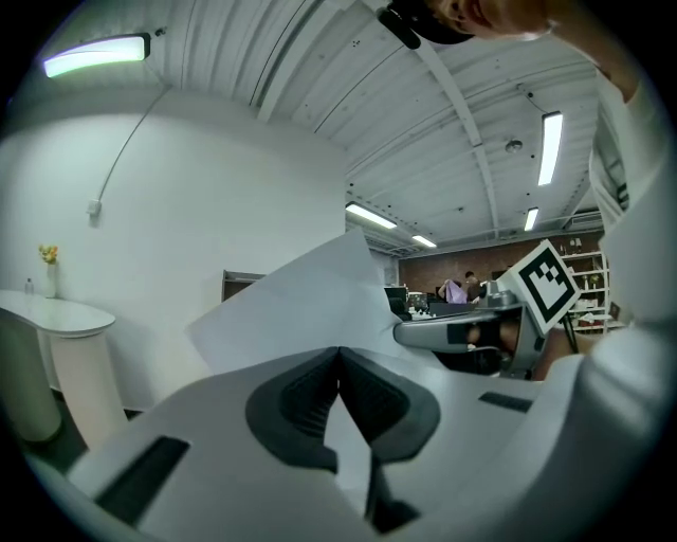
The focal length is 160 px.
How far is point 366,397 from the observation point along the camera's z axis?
2.89 inches

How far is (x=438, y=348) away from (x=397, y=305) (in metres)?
1.602

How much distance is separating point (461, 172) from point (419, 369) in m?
2.850

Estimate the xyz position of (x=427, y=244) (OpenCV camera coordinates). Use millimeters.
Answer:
(2470, -734, 4006)

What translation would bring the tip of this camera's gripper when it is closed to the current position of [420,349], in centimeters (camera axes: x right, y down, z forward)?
(7.7, 2.8, 3.3)

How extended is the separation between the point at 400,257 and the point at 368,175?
3.931 meters

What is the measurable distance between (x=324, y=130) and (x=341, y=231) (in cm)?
116.8

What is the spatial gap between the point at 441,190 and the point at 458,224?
1.763 meters

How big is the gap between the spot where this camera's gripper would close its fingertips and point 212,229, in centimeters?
114.1

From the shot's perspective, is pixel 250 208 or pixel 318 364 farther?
pixel 250 208

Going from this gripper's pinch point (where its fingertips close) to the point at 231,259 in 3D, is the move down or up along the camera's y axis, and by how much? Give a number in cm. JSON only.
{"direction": "up", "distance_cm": 12.3}

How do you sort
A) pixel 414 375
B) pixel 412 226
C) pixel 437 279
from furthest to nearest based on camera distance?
1. pixel 437 279
2. pixel 412 226
3. pixel 414 375

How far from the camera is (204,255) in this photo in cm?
81.3

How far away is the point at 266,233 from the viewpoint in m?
1.067

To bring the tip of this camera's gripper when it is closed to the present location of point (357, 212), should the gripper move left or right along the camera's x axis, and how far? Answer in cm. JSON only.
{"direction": "right", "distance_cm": 29.0}

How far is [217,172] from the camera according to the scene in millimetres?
854

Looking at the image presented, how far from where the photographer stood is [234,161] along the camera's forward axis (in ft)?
3.035

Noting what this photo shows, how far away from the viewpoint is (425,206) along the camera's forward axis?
2.841 meters

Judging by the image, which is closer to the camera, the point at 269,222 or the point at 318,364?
the point at 318,364

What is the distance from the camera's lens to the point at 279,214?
1139mm

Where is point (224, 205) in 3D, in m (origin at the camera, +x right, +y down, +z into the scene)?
(-0.760, -0.436, 0.897)

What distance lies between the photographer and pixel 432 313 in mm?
2498

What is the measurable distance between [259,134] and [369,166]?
1460 millimetres

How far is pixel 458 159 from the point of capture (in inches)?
60.91

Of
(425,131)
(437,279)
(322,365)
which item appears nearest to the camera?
(322,365)

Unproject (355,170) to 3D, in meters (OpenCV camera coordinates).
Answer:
(0.258, -1.427, 2.052)

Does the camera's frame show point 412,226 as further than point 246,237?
Yes
